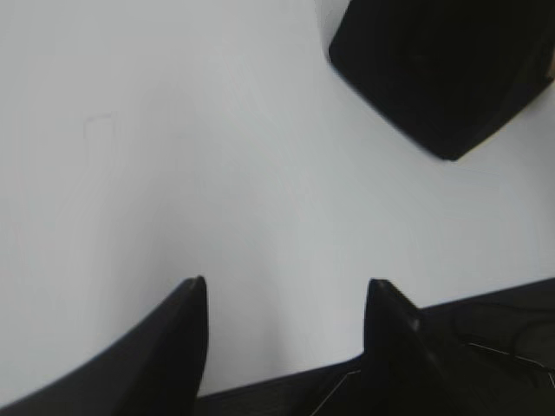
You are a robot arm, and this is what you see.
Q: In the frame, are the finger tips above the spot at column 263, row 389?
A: yes
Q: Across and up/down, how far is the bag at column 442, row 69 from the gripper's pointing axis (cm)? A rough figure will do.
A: 11 centimetres to the right, 5 centimetres up
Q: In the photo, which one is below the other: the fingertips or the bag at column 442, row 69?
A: the fingertips
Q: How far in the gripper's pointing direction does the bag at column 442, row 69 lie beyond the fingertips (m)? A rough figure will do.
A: 0.21 metres
